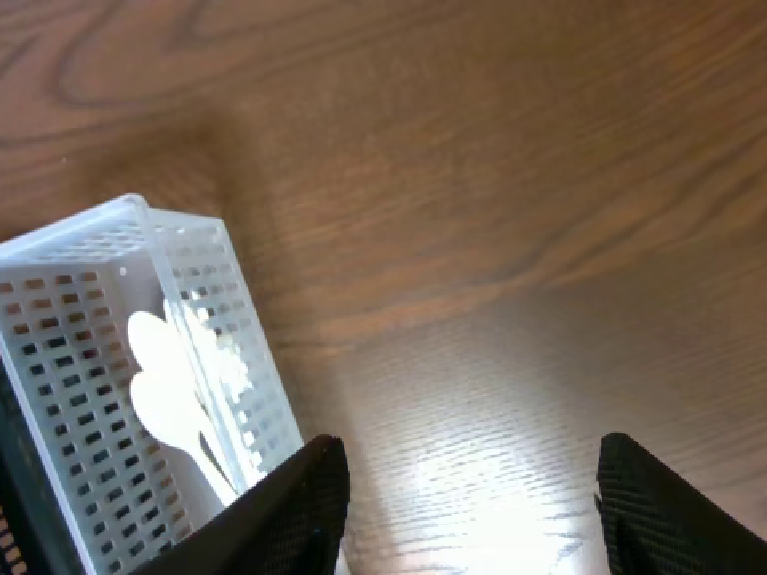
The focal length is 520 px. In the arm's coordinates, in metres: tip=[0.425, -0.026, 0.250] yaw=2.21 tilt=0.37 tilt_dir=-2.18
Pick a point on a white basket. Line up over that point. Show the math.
White basket: at (90, 270)
Spot straight below the gripper: (511, 306)
Error right in the picture ≈ -0.300 m
Error up in the picture ≈ 0.021 m
Picture right, in the arm's axes = (cos(yaw), sin(yaw)) = (cos(2.21), sin(2.21)) = (-0.597, 0.803)
Picture up, in the arm's axes = (-sin(yaw), cos(yaw)) = (-0.803, -0.597)
Move = error right × picture right + error up × picture up = -0.300 × (-0.597, 0.803) + 0.021 × (-0.803, -0.597) = (0.162, -0.253) m
Target = tip + move = (0.425, -0.026) + (0.162, -0.253) = (0.587, -0.279) m
Distance to move = √(0.162² + (-0.253)²) = 0.300 m
Lined up to begin with (within 0.02 m)? 0.300 ≥ 0.02, so no
